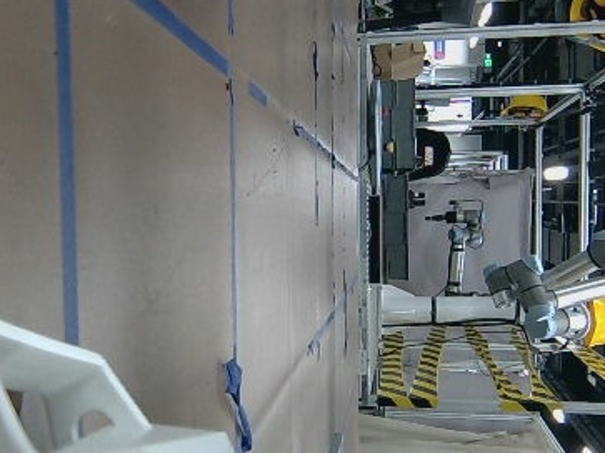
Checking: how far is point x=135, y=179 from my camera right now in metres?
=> 0.295
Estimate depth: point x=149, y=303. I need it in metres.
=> 0.310
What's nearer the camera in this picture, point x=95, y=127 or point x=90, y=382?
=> point x=90, y=382
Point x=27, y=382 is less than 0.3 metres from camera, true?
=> yes
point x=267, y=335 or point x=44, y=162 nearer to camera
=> point x=44, y=162
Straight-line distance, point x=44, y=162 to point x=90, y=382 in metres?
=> 0.064
